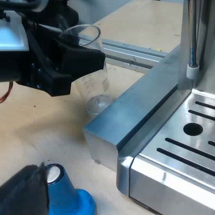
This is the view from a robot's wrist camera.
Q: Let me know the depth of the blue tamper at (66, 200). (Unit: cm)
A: 27.0
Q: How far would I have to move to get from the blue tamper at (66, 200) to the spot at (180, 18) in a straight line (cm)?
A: 47.9
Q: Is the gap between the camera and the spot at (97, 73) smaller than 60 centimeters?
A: yes
